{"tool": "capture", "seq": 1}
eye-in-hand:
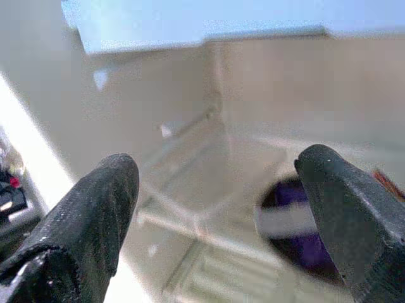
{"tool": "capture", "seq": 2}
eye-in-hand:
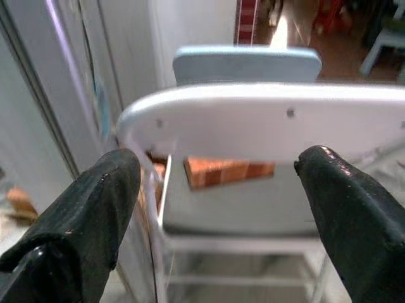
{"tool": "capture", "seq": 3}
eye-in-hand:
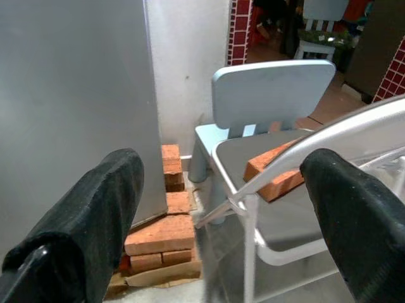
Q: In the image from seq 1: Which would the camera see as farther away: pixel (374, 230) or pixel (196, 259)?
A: pixel (196, 259)
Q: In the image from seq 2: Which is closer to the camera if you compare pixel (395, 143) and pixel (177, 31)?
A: pixel (395, 143)
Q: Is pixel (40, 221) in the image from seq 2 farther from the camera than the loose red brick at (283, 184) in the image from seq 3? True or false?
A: false
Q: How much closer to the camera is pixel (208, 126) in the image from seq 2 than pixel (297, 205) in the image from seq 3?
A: 292 mm
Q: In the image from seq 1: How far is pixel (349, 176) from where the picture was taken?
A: 74 mm
